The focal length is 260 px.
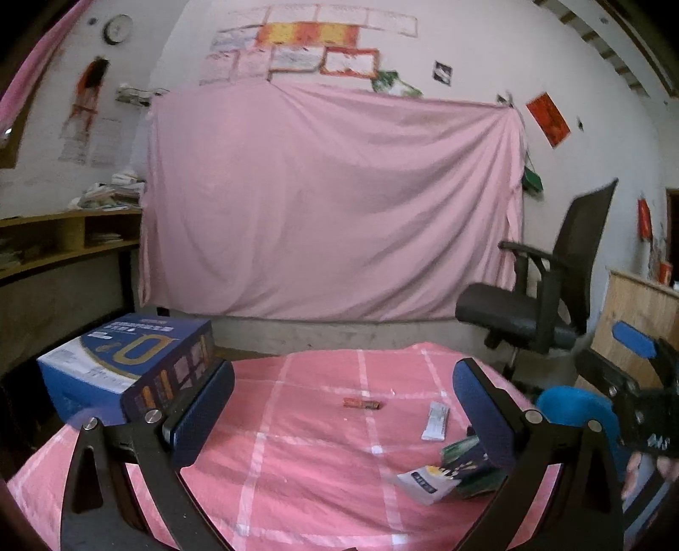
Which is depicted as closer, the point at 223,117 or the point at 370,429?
the point at 370,429

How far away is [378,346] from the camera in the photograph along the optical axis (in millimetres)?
1285

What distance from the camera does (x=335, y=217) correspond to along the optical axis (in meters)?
1.096

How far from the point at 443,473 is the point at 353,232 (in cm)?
103.6

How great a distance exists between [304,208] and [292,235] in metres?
0.126

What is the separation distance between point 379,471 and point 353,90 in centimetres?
134.0

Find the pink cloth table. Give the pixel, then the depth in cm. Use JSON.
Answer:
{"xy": [297, 466], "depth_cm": 17.3}

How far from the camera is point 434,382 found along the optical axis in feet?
1.065

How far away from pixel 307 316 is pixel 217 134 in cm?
97.8

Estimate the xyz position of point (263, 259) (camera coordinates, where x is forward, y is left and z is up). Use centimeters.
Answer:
(111.0, 34.2, 11.9)

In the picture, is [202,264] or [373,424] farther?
[202,264]

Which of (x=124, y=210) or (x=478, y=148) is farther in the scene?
(x=478, y=148)

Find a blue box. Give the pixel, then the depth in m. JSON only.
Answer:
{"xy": [127, 365], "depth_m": 0.153}

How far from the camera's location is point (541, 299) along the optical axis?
0.518 m

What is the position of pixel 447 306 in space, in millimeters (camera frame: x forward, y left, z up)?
(1179, -516, -99)

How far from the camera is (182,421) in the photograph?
6.0 cm

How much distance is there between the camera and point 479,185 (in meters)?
1.051

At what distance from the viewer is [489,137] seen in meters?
1.002

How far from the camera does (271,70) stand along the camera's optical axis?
0.929 meters
